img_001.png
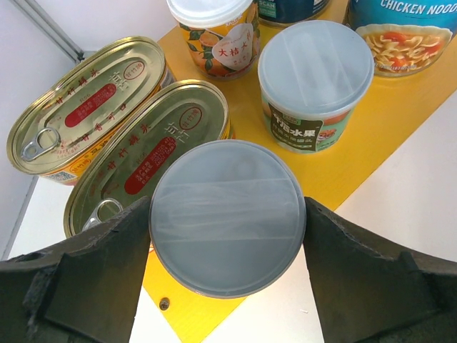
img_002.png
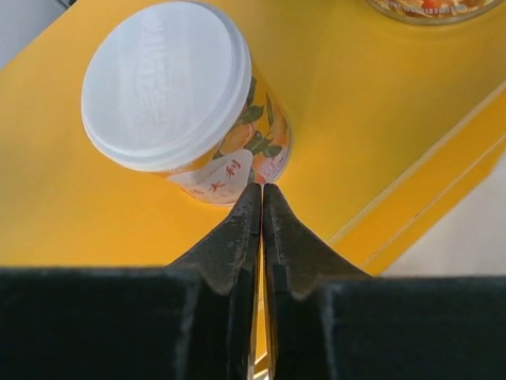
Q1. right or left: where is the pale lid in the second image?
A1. left

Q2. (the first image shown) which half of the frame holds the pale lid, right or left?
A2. right

